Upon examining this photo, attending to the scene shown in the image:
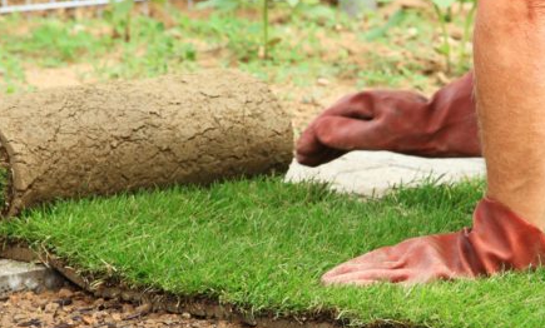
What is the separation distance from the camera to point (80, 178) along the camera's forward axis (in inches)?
137

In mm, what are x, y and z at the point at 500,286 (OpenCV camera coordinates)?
(426, 228, 2778)

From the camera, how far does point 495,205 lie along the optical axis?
2906 millimetres

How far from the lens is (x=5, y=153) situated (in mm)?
3363

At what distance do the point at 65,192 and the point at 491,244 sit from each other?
41.8 inches

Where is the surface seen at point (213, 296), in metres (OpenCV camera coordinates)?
(-0.11, 0.25, 2.88)

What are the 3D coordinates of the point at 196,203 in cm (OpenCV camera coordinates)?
(-18, 9, 359)

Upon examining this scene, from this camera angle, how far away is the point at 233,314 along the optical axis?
2847 mm

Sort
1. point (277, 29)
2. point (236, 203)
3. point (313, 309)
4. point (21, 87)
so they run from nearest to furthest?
point (313, 309), point (236, 203), point (21, 87), point (277, 29)

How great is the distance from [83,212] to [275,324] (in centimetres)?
77

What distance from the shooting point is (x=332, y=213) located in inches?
137

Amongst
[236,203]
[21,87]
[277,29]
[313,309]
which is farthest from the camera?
[277,29]

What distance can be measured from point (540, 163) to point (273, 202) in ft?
3.13

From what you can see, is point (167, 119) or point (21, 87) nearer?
point (167, 119)

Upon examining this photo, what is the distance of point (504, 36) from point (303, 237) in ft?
2.20

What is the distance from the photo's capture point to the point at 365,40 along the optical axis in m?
6.33

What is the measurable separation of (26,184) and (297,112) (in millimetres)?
1909

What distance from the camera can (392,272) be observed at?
289 cm

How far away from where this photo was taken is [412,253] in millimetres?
2971

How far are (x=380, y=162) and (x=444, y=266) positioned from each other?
5.16 feet

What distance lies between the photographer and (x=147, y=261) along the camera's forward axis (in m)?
3.04

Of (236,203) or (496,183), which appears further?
(236,203)

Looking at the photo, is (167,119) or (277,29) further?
(277,29)
